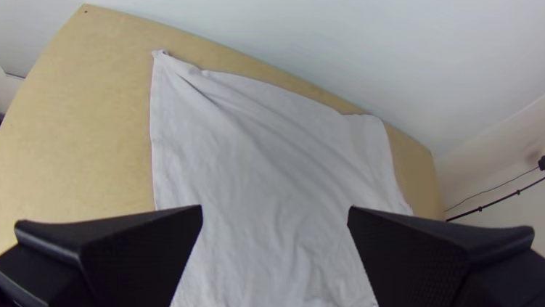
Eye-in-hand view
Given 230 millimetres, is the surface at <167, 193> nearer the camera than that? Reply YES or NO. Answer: NO.
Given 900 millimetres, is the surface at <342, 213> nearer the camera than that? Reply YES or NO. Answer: YES.
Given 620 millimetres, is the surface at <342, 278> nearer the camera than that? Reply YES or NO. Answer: YES.
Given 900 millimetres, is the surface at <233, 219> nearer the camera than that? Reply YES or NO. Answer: YES.
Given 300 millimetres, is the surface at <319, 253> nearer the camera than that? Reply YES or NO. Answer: NO.
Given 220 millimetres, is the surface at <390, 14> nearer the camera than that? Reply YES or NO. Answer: NO.
